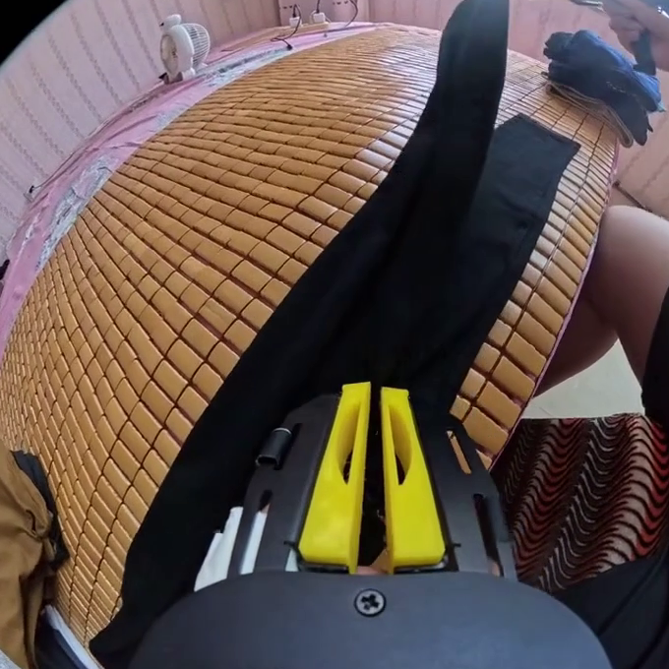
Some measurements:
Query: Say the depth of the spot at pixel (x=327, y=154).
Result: Approx. 327 mm
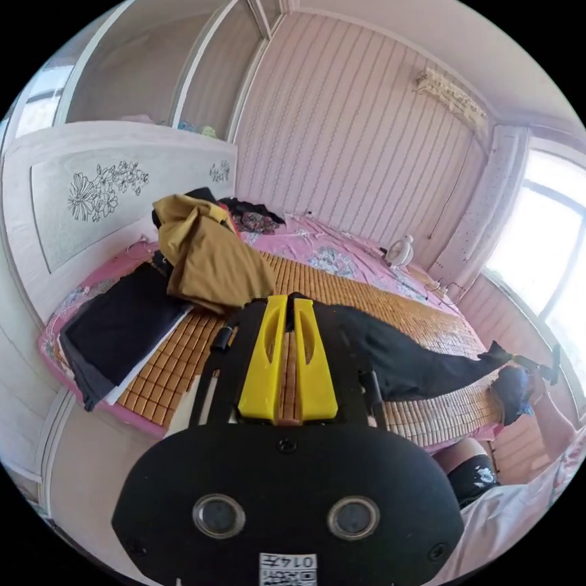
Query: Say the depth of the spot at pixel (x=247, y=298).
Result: Approx. 509 mm
